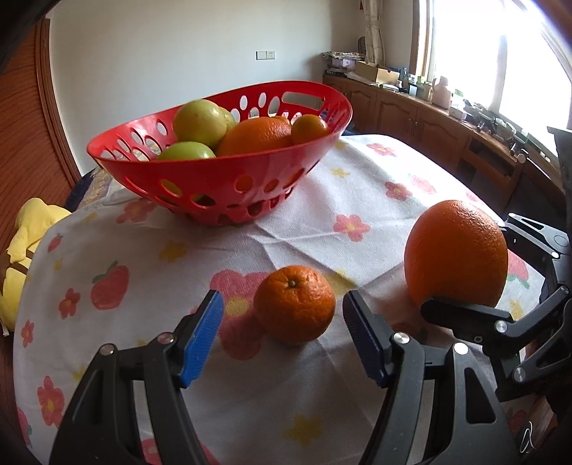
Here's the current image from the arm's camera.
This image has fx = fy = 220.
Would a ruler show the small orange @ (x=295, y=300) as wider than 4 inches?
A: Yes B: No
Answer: B
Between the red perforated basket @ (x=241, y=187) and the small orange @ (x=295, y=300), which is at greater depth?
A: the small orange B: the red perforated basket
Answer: B
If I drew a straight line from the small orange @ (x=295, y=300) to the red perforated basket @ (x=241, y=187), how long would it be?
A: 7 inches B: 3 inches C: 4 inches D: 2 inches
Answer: B
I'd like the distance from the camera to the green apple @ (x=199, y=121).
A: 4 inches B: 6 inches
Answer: B
